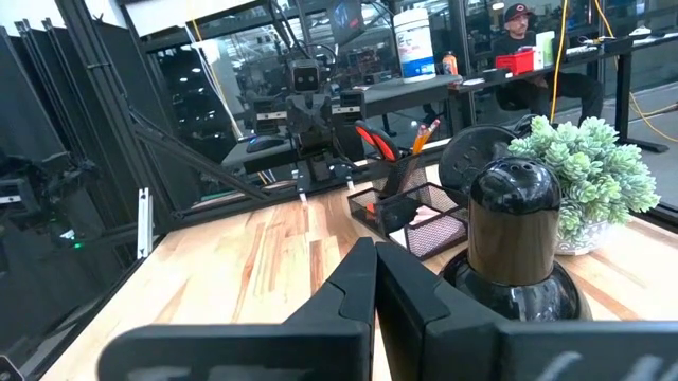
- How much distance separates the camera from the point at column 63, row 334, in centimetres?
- Around 44.9 centimetres
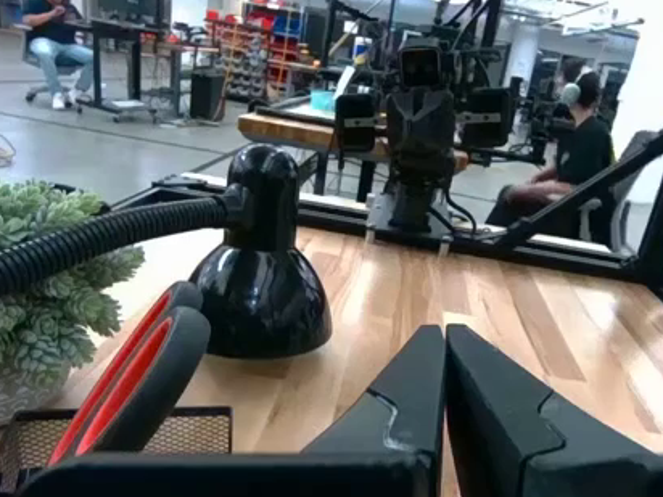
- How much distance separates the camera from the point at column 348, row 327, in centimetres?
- Around 51.9 centimetres
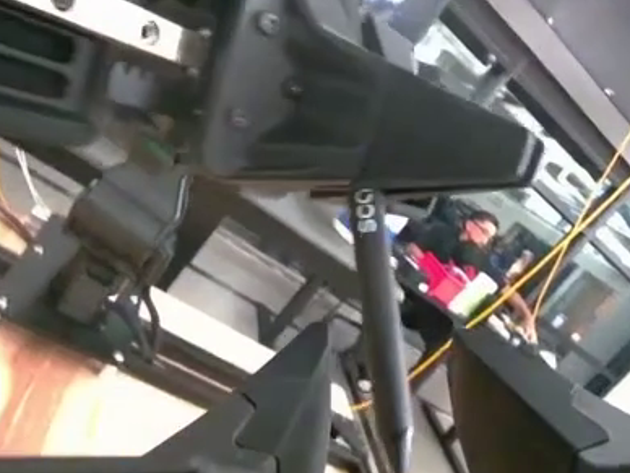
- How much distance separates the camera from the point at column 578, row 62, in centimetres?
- Around 334.7 centimetres
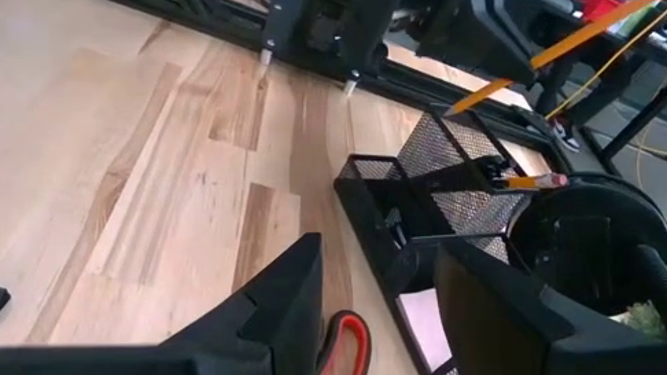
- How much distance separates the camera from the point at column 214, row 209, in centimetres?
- Around 33.1 centimetres
